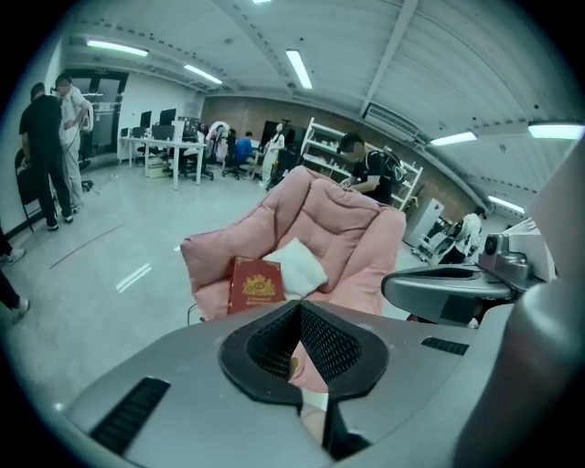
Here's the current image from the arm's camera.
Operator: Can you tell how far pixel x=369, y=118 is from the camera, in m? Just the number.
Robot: 2.591
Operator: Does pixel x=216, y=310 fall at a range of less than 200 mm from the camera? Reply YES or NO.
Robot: NO
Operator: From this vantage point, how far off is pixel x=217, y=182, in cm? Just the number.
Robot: 252.5
